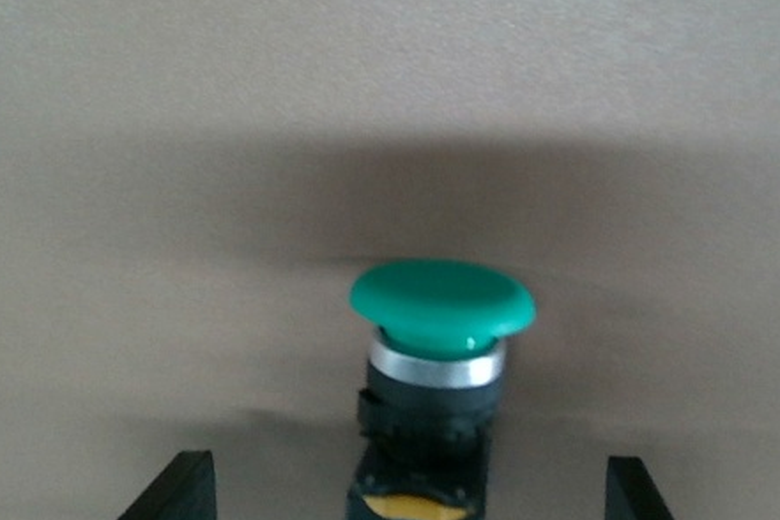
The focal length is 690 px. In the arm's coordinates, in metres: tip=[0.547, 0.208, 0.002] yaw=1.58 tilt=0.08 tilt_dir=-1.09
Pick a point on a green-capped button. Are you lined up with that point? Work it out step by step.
Green-capped button: pixel (428, 420)
Going straight down, the gripper lands at: (417, 474)
Gap right in the image ~ 0.006 m
Gap up in the image ~ 0.025 m
Image right, in the arm's axes = (cos(yaw), sin(yaw)) = (cos(1.58), sin(1.58)) = (-0.009, 1.000)
Image up, in the arm's axes = (-sin(yaw), cos(yaw)) = (-1.000, -0.009)
Move = gap right * image right + gap up * image up = 0.006 * (-0.009, 1.000) + 0.025 * (-1.000, -0.009) = (-0.025, 0.006) m
Goal = tip + move = (0.547, 0.208) + (-0.025, 0.006) = (0.522, 0.214) m
Distance to move = sqrt((-0.025)**2 + 0.006**2) = 0.026 m
Lined up (within 0.02 m)? 0.026 >= 0.02, so no
